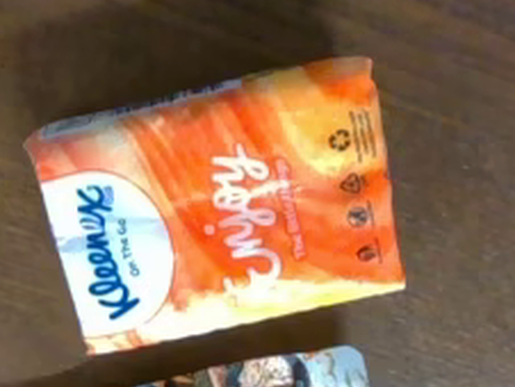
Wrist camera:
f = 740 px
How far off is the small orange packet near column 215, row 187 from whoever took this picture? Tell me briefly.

The small orange packet near column 215, row 187 appears at a camera distance of 6.2 in.

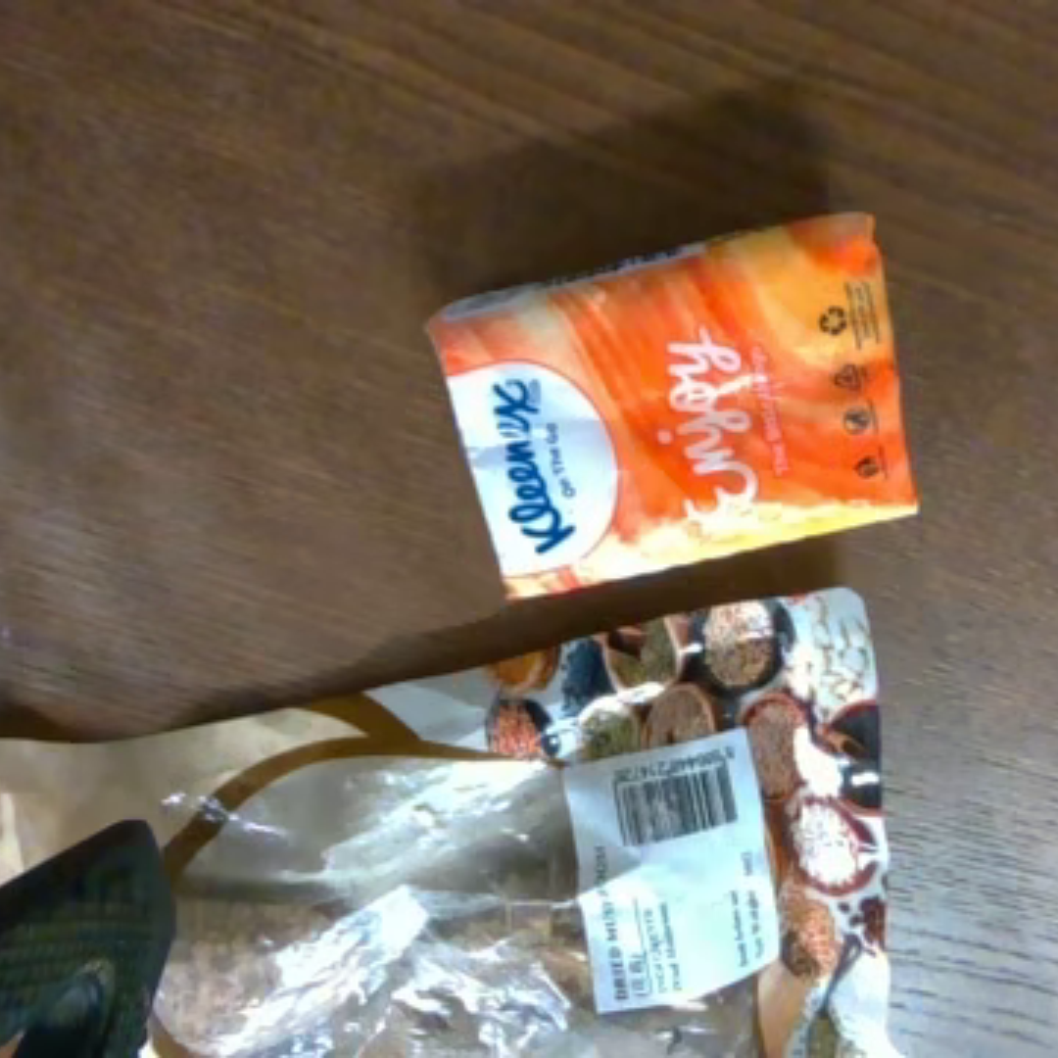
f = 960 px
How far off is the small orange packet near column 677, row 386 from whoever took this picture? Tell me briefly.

The small orange packet near column 677, row 386 appears at a camera distance of 6.2 in.

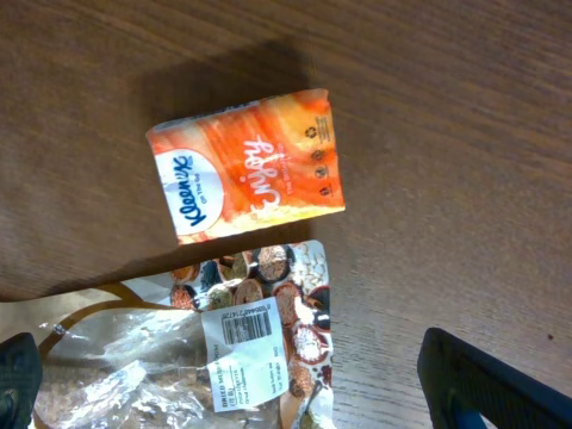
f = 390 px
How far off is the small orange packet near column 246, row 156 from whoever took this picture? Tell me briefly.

The small orange packet near column 246, row 156 appears at a camera distance of 6.2 in.

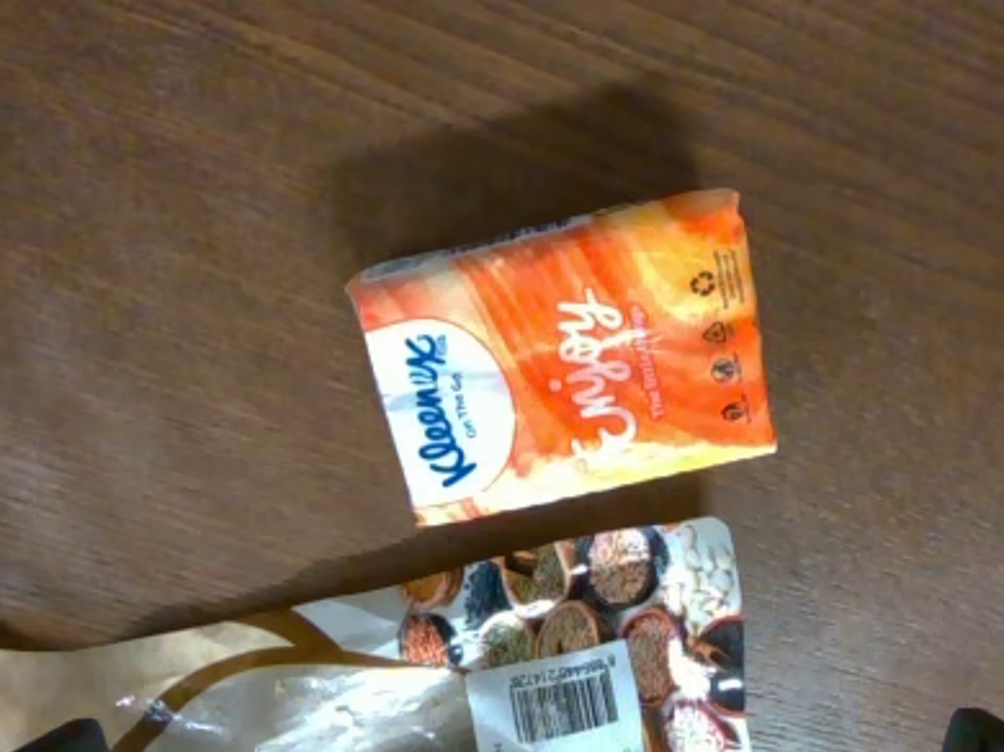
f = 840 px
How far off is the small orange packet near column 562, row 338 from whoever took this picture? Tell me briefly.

The small orange packet near column 562, row 338 appears at a camera distance of 6.2 in.

